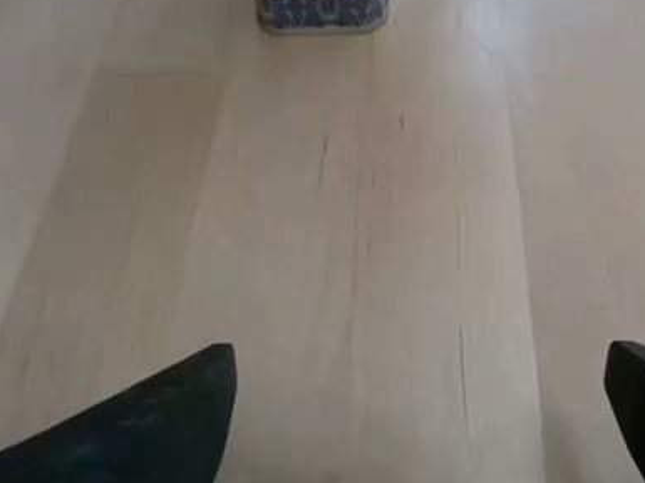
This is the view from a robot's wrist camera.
To line the gripper up with the tin seen at (319, 0), it needs to move 2.9 centimetres left.
In image space, the end effector points at the tin seen at (319, 0) after moving up.
The axial distance from the jaws to the tin seen at (319, 0) is 11.1 centimetres.
